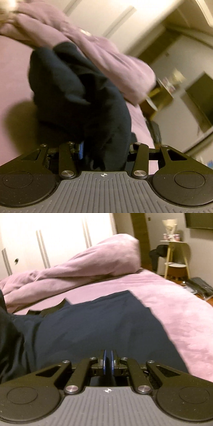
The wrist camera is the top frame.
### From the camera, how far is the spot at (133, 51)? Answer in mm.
Depth: 3525 mm.

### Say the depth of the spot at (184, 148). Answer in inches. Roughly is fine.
The spot at (184, 148) sits about 61 in away.

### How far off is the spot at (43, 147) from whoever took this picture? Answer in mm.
The depth is 85 mm.

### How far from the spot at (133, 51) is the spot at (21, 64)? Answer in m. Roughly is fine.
Roughly 3.69 m in a straight line.

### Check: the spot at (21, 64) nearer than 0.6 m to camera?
Yep

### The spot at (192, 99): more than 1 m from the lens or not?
Yep

